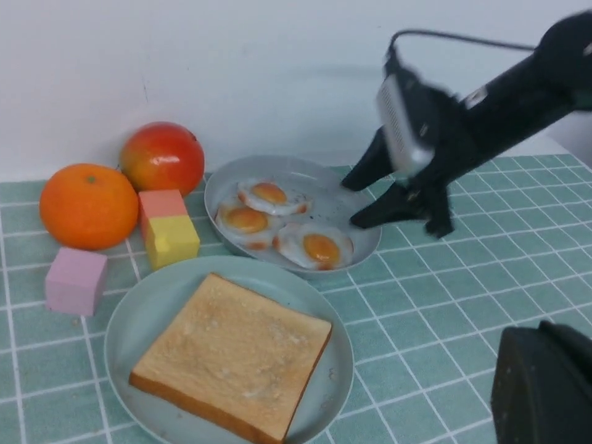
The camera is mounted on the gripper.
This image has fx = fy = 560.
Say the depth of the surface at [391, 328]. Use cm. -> 54 cm
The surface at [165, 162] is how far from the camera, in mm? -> 510 mm
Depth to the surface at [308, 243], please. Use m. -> 0.54 m
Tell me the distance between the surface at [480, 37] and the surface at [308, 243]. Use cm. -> 33 cm
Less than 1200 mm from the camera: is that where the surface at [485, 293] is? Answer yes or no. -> yes
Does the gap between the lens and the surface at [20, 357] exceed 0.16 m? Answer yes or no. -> yes
